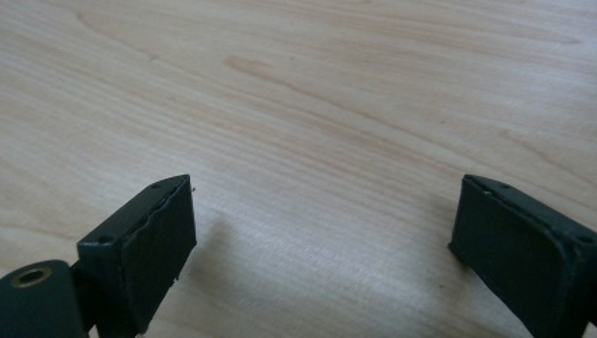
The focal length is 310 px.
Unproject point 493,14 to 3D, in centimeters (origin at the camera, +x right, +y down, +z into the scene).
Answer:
(8.9, -7.0, 13.8)

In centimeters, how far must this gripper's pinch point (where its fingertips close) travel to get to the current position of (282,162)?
1.7

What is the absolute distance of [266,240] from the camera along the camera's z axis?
103mm

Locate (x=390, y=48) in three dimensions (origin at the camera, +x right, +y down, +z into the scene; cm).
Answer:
(4.1, -5.3, 13.3)

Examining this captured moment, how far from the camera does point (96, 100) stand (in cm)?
13.2

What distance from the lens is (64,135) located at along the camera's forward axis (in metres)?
0.126

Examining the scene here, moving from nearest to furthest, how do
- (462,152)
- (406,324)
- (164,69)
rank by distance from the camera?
1. (406,324)
2. (462,152)
3. (164,69)

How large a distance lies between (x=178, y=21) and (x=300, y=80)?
0.238ft

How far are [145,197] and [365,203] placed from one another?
0.224 feet

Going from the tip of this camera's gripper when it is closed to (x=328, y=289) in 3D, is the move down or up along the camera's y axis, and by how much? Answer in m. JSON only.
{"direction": "down", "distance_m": 0.031}

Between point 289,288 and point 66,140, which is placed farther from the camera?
point 66,140

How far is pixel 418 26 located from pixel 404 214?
0.293ft

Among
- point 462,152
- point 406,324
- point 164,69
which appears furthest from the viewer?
point 164,69

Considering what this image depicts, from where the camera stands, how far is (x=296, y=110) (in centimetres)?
12.3

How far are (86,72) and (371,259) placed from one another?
14.7 cm

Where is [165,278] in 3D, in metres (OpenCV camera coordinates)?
(-0.031, 0.026, 0.072)

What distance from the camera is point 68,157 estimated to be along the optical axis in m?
0.121

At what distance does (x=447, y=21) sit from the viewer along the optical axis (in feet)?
0.453

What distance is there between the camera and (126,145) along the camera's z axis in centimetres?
12.2

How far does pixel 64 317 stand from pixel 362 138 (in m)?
0.098

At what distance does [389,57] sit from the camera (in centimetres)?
13.2

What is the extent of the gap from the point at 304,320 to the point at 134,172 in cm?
8.2

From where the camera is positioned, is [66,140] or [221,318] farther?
[66,140]

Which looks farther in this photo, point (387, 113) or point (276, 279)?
point (387, 113)

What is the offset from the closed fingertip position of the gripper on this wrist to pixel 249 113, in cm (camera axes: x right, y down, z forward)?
(-2.8, -2.9, 1.2)

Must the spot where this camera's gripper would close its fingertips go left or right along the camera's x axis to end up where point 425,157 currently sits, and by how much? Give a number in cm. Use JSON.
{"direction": "right", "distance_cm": 3.8}

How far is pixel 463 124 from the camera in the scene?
0.116m
